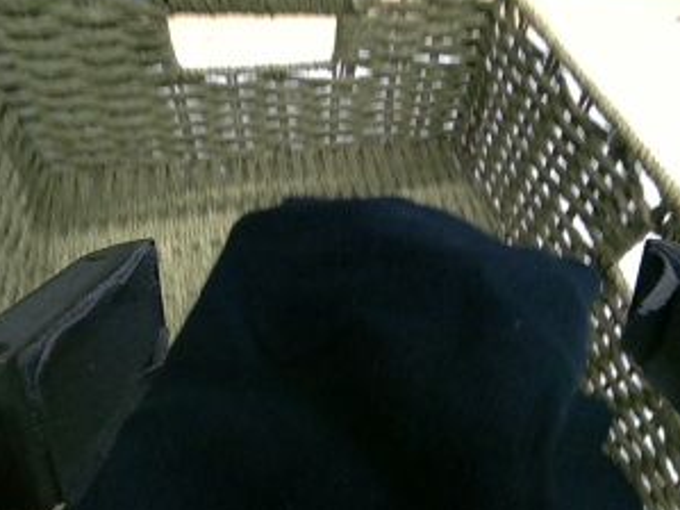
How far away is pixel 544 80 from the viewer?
0.730ft

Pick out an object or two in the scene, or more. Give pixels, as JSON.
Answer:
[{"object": "dark cloth", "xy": [380, 363]}]

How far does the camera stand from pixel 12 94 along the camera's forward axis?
0.809ft

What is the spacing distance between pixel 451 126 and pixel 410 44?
71 mm

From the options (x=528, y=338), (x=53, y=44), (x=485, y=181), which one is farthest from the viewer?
(x=485, y=181)

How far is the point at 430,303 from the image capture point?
0.135 meters

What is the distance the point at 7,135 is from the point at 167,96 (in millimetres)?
77

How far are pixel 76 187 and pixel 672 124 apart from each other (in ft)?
1.421

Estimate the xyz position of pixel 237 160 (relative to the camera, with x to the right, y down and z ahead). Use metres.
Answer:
(-0.063, -0.058, 0.307)

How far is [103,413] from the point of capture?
7.7 cm

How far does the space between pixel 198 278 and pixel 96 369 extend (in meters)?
0.193

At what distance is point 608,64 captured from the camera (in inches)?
16.41

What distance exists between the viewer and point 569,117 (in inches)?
8.29

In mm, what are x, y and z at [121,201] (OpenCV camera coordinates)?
(-124, -31, 286)

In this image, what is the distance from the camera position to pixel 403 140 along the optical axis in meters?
0.320

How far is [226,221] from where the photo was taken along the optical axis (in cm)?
28.3

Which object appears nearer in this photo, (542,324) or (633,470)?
(542,324)

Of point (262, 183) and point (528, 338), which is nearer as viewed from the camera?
point (528, 338)
